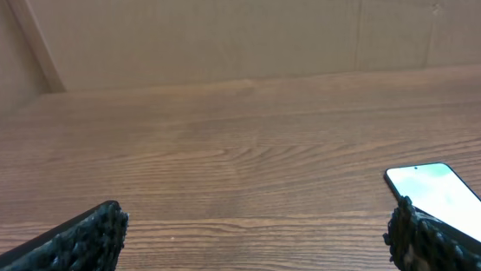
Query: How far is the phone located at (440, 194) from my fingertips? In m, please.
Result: About 0.277 meters.
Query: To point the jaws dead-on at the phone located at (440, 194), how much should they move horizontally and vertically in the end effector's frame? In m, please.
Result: Right 0.188 meters, down 0.130 meters.
